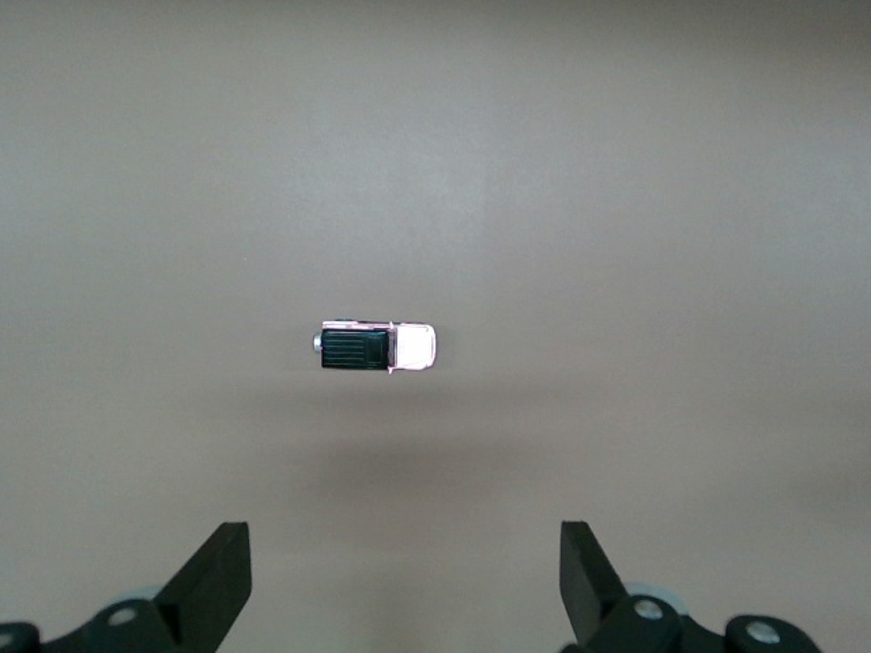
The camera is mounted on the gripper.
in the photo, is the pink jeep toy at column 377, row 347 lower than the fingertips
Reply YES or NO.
NO

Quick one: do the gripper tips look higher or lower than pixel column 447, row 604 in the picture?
higher

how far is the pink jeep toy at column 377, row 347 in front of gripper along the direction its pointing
about 404 millimetres

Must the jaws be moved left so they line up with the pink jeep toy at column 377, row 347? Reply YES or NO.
YES

